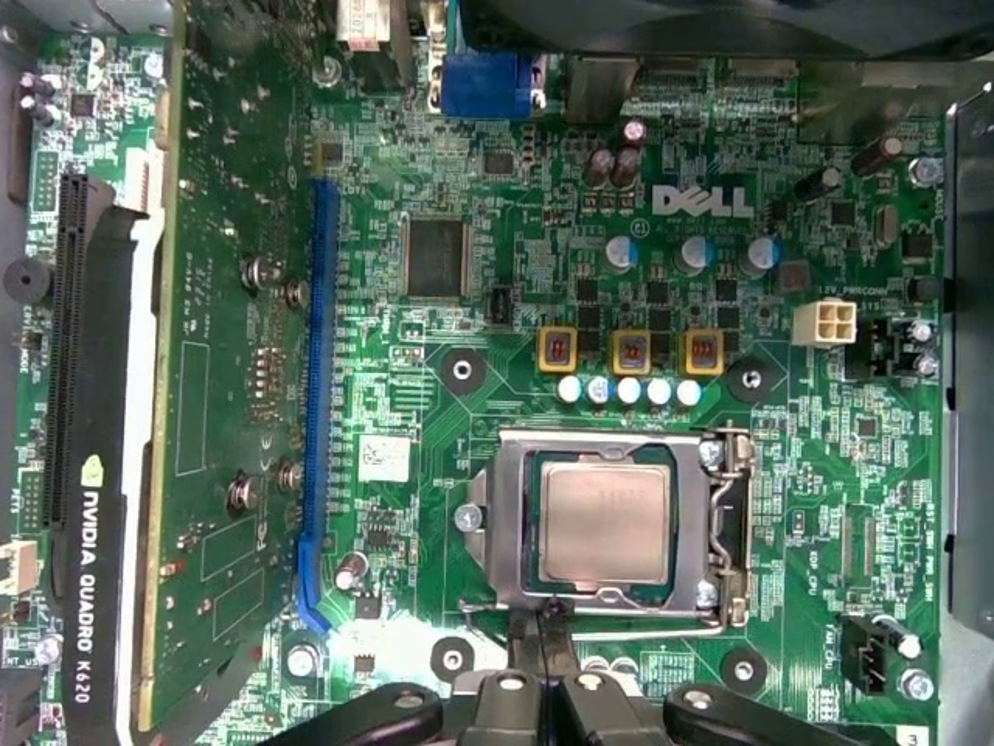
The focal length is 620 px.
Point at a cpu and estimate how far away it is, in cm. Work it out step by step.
Pixel: (606, 524)
Opposite edges: (541, 526), (668, 526)
Span in the image = 668 - 541 = 127 px
Physical span ≈ 3.2 cm
Depth = focal length × physical span / span in the image = 620 × 3.2 / 127 = 15.6 cm
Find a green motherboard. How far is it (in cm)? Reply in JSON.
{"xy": [468, 280], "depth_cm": 16.2}
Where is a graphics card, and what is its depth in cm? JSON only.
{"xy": [93, 468], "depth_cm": 9.1}
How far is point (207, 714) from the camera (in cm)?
11.4
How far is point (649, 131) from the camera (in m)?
0.162
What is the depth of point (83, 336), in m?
0.092
